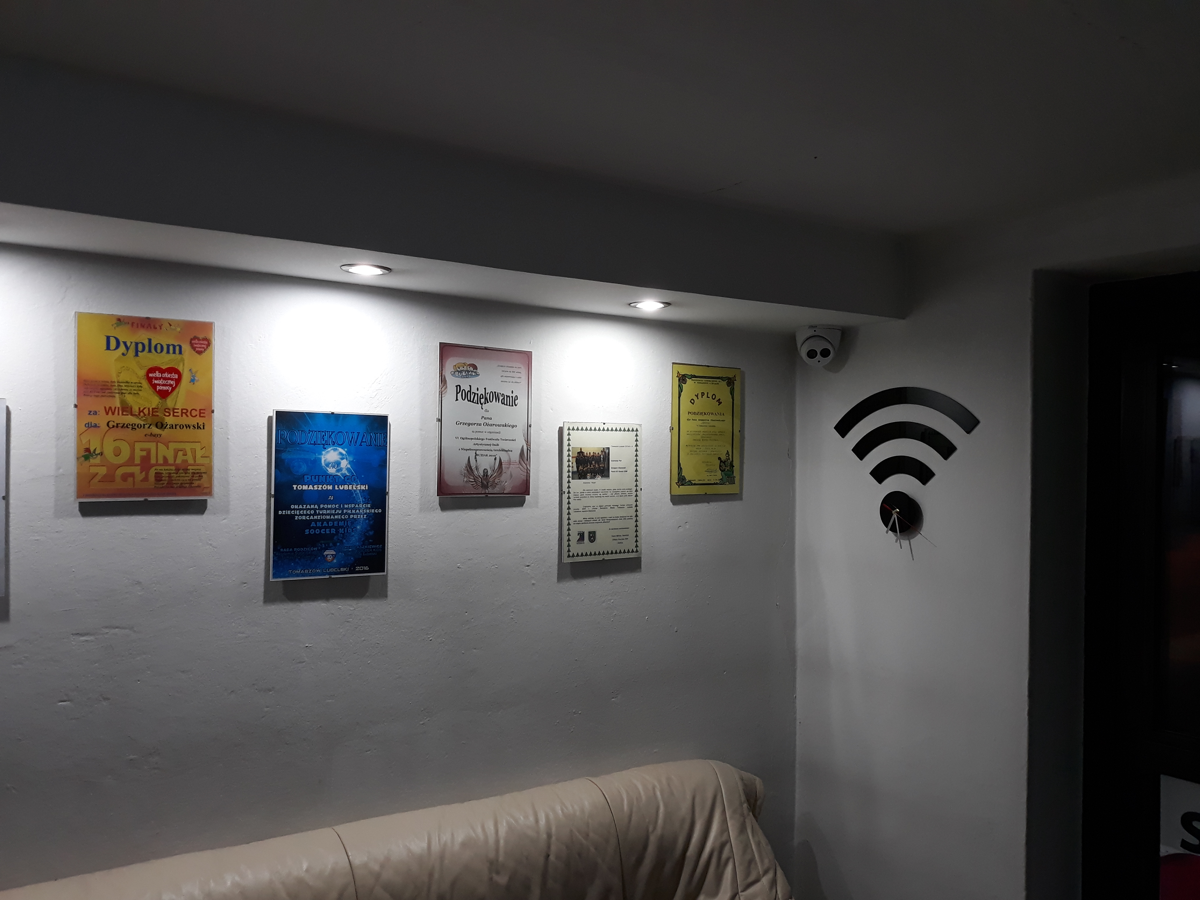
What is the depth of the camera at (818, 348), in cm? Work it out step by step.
Edges: (795, 337), (841, 337)
True size ≈ 10.9 cm
Size in pixels = 841 − 795 = 46 px
Focal length ≈ 940 px
Distance = focal length × true size / size in pixels = 940 × 10.9 / 46 = 222.7 cm
